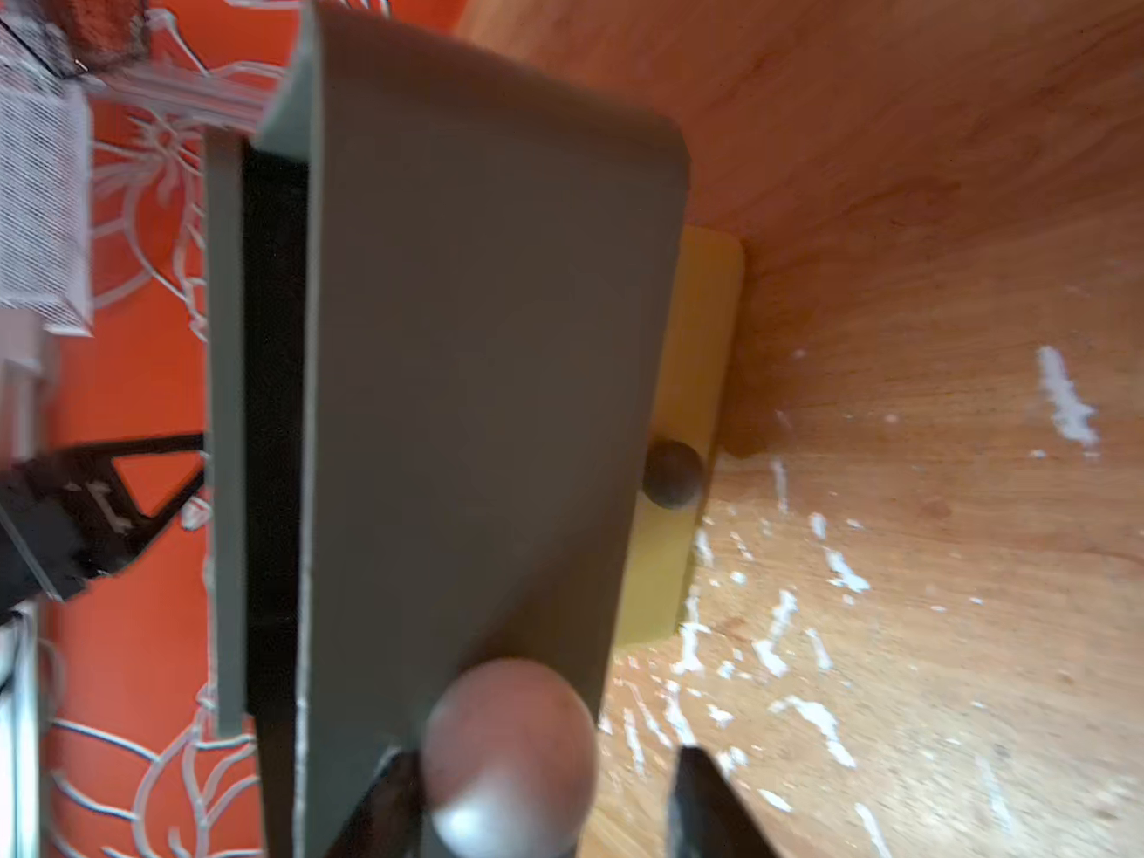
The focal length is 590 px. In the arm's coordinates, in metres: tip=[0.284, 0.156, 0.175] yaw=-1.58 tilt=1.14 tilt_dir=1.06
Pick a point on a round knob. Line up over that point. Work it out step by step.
Round knob: pixel (510, 792)
Where the gripper would land: (1053, 640)
Gap right in the image: about 0.008 m, ignoring height (the point only appears left of the landing spot because of the viewpoint)
Gap up in the image: about 0.006 m, ignoring height (the point only appears below the landing spot because of the viewpoint)
Image right, in the arm's axes = (cos(yaw), sin(yaw)) = (cos(-1.58), sin(-1.58)) = (-0.009, -1.000)
Image up, in the arm's axes = (-sin(yaw), cos(yaw)) = (1.000, -0.009)
Move = gap right * image right + gap up * image up = 0.008 * (-0.009, -1.000) + 0.006 * (1.000, -0.009) = (0.006, -0.008) m
Target = tip + move = (0.284, 0.156) + (0.006, -0.008) = (0.290, 0.148) m
Length of the move = sqrt(0.006^2 + (-0.008)^2) = 0.010 m
Already lined up (within 0.02 m)? 0.010 < 0.02, so yes
